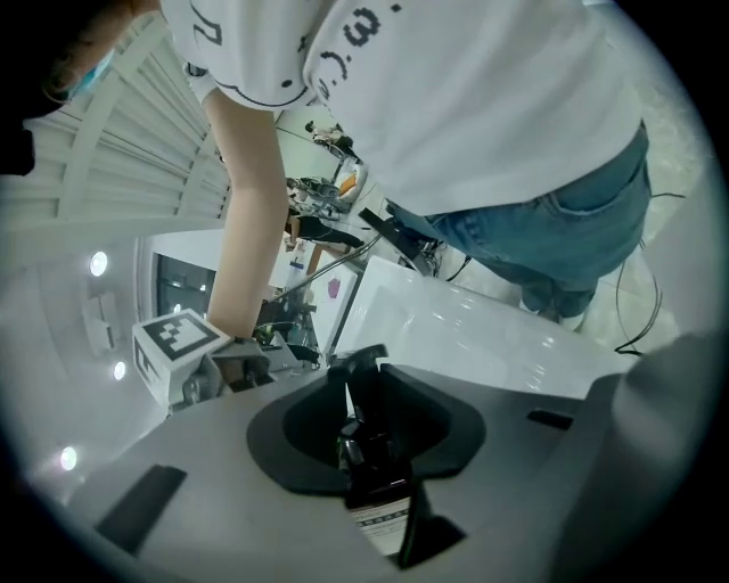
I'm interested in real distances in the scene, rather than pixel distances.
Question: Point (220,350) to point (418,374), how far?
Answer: 149 mm

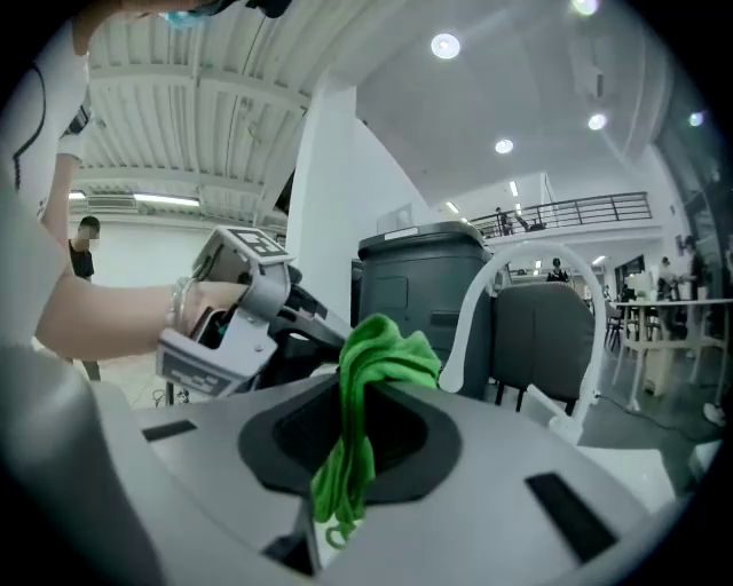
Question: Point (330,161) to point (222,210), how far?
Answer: 3239 mm

